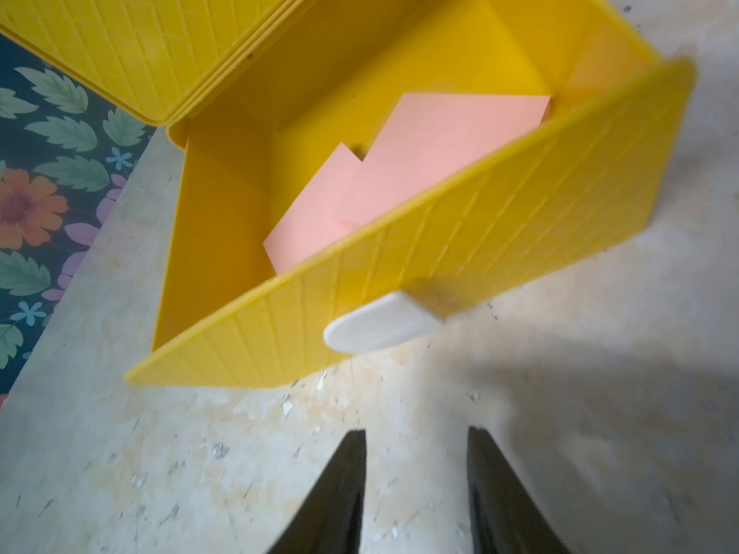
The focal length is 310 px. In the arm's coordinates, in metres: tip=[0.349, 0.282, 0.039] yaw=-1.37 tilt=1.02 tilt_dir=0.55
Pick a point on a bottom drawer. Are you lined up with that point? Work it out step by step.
Bottom drawer: at (218, 201)
Spot straight below the gripper: (445, 445)
Offset right in the picture ≈ -0.113 m
Offset up in the picture ≈ 0.114 m
Picture right, in the arm's axes = (cos(yaw), sin(yaw)) = (cos(-1.37), sin(-1.37)) = (0.199, -0.980)
Picture up, in the arm's axes = (-sin(yaw), cos(yaw)) = (0.980, 0.199)
Move = offset right · picture right + offset up · picture up = -0.113 · (0.199, -0.980) + 0.114 · (0.980, 0.199) = (0.089, 0.133) m
Target = tip + move = (0.349, 0.282) + (0.089, 0.133) = (0.438, 0.415) m
Distance to move = √(0.089² + 0.133²) = 0.160 m
Lined up (within 0.02 m)? 0.160 ≥ 0.02, so no
